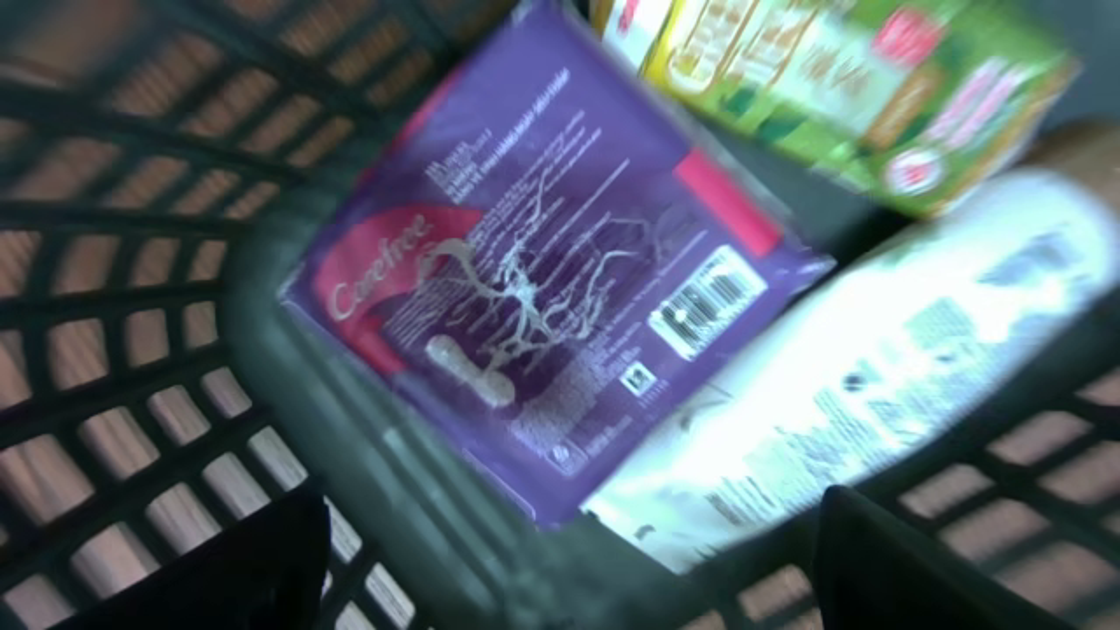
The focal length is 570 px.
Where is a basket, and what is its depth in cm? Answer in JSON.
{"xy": [203, 112], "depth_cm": 15.5}
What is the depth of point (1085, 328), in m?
0.213
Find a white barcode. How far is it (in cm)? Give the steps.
Location: (721, 289)
Edges: (668, 342), (746, 264)
Apparent size = sqrt((746 - 668)^2 + (342 - 264)^2) = 110 px
Physical size ≈ 3.4 cm
Distance from the camera = focal length * physical size / apparent size = 570 * 3.4 / 110 = 17.6 cm
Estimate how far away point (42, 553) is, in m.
0.143
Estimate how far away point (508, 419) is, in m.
0.187
